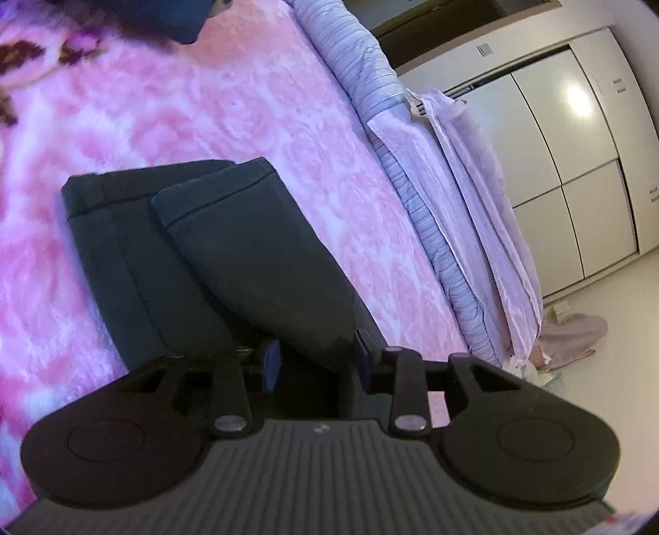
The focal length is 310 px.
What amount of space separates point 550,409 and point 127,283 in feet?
0.518

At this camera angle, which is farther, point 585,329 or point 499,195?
point 585,329

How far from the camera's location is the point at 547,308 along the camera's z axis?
2.035 metres

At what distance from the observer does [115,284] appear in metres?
0.111

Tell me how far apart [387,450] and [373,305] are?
29.4 cm

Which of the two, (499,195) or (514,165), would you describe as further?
(514,165)

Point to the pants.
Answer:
(173, 247)

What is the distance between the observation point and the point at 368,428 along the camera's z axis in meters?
0.061

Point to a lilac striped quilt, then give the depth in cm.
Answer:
[411,172], 63.2 cm

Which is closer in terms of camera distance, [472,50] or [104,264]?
[104,264]

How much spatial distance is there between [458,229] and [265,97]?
1.700 feet

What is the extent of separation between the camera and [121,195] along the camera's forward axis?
0.403 feet

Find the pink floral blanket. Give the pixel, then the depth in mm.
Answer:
(230, 107), 244 mm

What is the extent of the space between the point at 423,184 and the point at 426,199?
0.110ft

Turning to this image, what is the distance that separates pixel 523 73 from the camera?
1.590 m

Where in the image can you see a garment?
(572,338)

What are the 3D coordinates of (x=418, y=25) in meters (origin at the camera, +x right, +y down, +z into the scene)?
(1.028, -2.616, 2.474)

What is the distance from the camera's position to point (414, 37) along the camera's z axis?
8.417 ft

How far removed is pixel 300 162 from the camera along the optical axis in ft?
1.056

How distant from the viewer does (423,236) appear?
2.211 feet

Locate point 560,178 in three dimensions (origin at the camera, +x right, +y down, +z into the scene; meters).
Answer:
(1.844, -0.684, 1.805)
